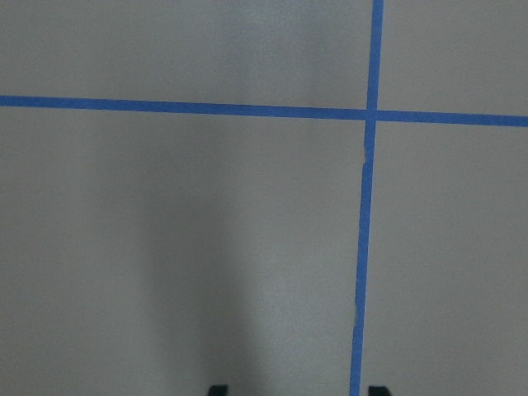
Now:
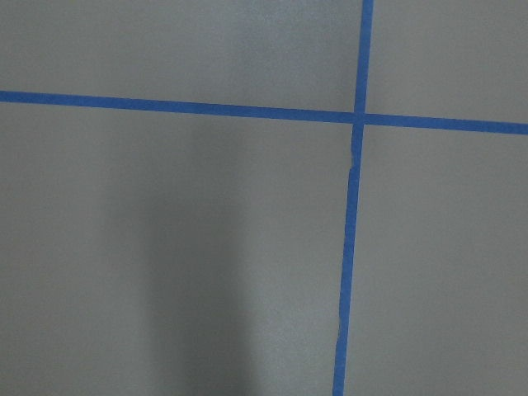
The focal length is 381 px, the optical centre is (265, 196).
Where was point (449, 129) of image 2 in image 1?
[458, 124]
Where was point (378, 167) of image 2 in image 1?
[390, 162]
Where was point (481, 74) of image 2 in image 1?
[489, 69]
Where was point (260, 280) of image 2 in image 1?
[278, 273]
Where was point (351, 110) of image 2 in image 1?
[364, 107]
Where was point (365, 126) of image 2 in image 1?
[378, 122]
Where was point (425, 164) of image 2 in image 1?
[436, 158]
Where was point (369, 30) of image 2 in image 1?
[380, 28]
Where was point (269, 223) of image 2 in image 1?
[286, 219]
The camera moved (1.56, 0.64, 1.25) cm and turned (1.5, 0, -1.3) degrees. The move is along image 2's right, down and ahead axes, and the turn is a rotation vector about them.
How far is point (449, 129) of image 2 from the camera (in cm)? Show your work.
Match in image 1: (458, 124)
Lens distortion: small
Corrected for the turn = (458, 124) rotated by (-1.5, 0, 1.3) degrees = (459, 139)
Disparity in x = 459 - 449 = 10 px
Pixels from centre = 459 - 265 = 194 px
Depth = (focal length * move right - pixels from centre * move ahead) / disparity = (381 * 1.56 - 194 * 1.25) / 10 = (594.36 - 242.5) / 10 = 351.86 / 10 = 35.2 cm
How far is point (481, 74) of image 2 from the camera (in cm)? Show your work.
Match in image 1: (489, 69)
Lens distortion: small
Corrected for the turn = (489, 69) rotated by (-1.5, 0, 1.3) degrees = (490, 85)
Disparity in y = 85 - 74 = 11 px
Pixels from centre = 85 - 196 = -111 px
Depth = (focal length * move down - pixels from centre * move ahead) / disparity = (381 * 0.64 - (-111) * 1.25) / 11 = (243.84 - (-138.75)) / 11 = 382.59 / 11 = 34.8 cm
